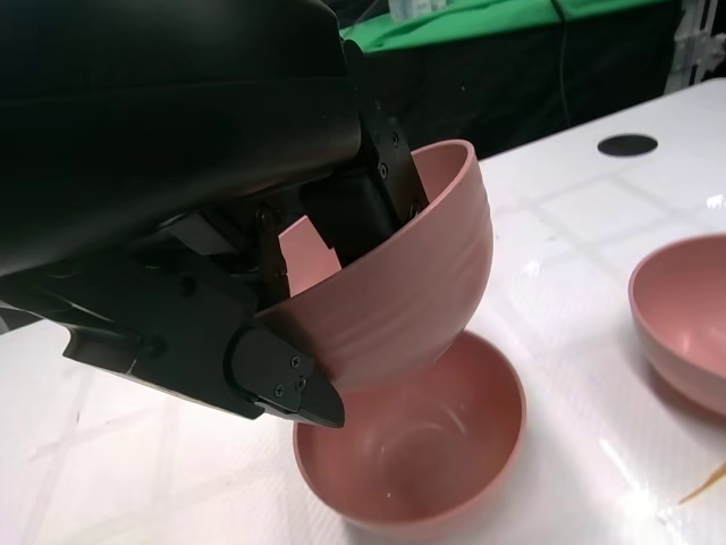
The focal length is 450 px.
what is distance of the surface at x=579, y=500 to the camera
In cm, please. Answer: 23
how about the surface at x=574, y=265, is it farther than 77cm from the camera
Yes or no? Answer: No
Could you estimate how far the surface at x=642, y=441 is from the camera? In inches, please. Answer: 9
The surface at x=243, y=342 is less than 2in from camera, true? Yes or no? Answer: No
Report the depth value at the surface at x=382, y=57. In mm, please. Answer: 740
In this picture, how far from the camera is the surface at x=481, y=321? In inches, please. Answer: 13
